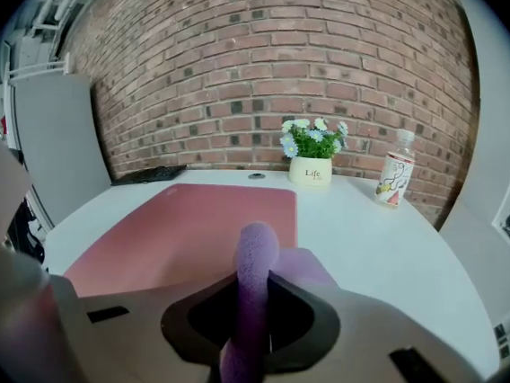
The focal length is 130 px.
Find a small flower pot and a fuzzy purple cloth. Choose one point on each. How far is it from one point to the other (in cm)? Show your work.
Small flower pot: at (312, 172), depth ~ 33.9 cm
Fuzzy purple cloth: at (258, 247), depth ~ 9.7 cm
Difference in the image plane ~ 18.9 cm
Depth difference = 33.9 - 9.7 = 24.2 cm
Distance = sqrt(difference in the image plane**2 + depth difference**2) = sqrt(18.9**2 + 24.2**2) = 30.7 cm
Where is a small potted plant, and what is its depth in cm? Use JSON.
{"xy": [310, 146], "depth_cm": 31.6}
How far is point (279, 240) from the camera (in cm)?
19.6
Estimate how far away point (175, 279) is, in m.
0.14
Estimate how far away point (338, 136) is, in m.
0.28
